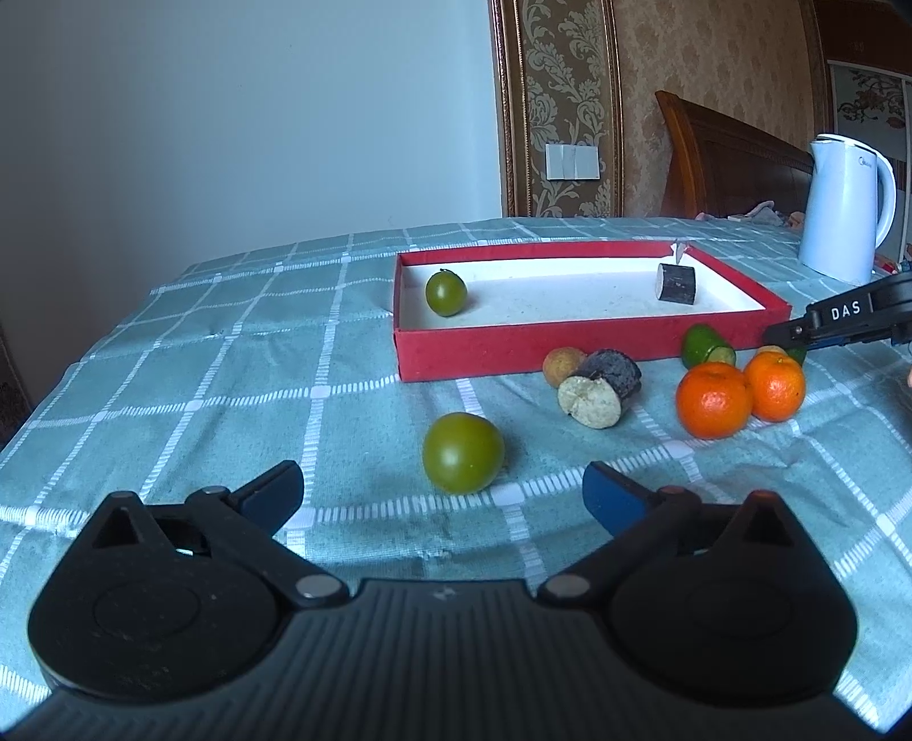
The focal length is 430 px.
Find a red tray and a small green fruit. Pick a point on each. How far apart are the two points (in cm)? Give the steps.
Red tray: at (513, 347), depth ≈ 24.5 cm
Small green fruit: at (446, 292), depth ≈ 32.0 cm
Gap in the image plane ≈ 5.8 cm
Depth gap = 32.0 - 24.5 = 7.5 cm
Distance = √(gap in the image plane² + depth gap²) = √(5.8² + 7.5²) = 9.5 cm
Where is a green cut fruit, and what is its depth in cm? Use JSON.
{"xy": [705, 346], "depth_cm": 22.5}
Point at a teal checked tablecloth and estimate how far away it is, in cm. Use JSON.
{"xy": [227, 365], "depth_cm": 29.1}
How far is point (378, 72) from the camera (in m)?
0.74
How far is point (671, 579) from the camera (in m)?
0.06
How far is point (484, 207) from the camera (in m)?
0.95
